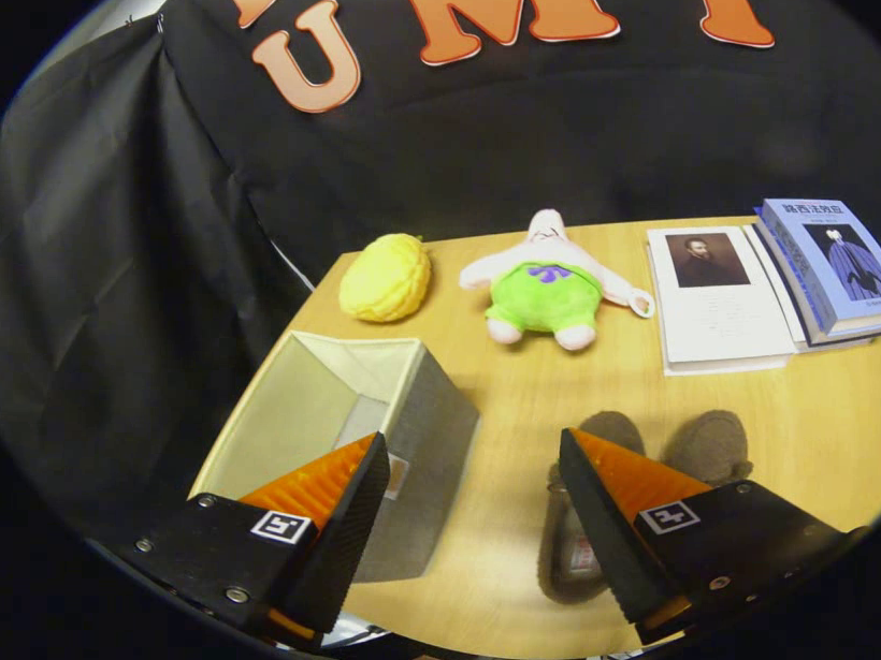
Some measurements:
Against the yellow plush toy as a reference, what is the depth of the white book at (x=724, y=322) relative to the camera? Answer farther or closer.
closer
In the wrist camera image, which vertical direction is the grey fabric storage box at (x=337, y=389) from the yellow plush toy? Reply with down or up.
down
The white book is the target. Which way does the yellow plush toy have to move in the image to reach it, right or left?
right
Is the yellow plush toy under 7 cm across?
No.
For a robot that picked up the grey fabric storage box at (x=337, y=389), which way would it carry it to reach the white book, left or right in the frame?
right
